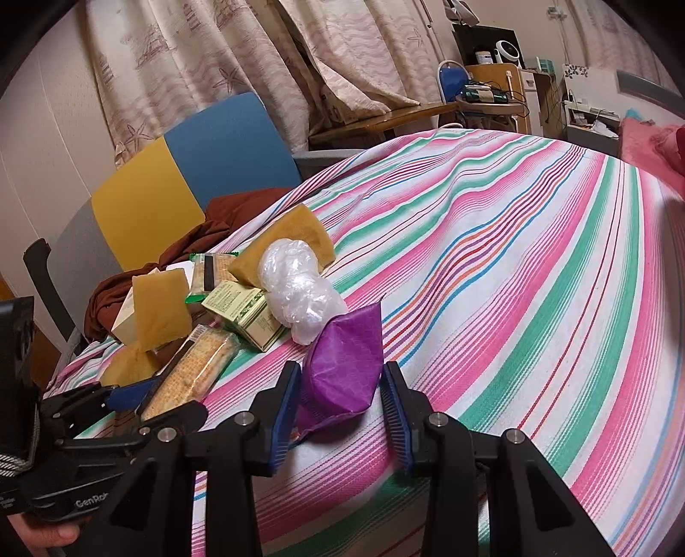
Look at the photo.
Any idea how far pixel column 153, row 335 is from pixel column 528, row 135 (cm)?
65.6 centimetres

Given 30 centimetres, is pixel column 150, row 198 nearer the camera than that? (Y/N)
N

please estimate depth for pixel column 183, row 211
Answer in cm.
74.6 centimetres

How far is pixel column 528, row 135 from where the picture was taken (cm)?
34.3 centimetres

What's the length of the vector from pixel column 478, row 446 to pixel column 150, row 198 (cm)?
101.1 centimetres

